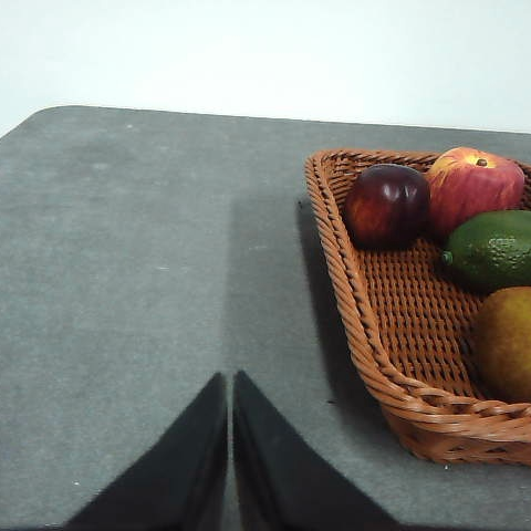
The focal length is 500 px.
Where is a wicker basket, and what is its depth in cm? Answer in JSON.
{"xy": [445, 332], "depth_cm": 30.9}
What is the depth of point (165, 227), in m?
0.426
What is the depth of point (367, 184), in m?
0.367
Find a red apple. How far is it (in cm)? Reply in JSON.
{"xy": [475, 185], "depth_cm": 35.7}
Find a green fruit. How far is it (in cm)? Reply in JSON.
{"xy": [508, 250], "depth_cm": 31.8}
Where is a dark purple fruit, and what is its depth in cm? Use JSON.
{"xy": [386, 206], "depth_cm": 35.8}
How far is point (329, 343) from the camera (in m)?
0.309
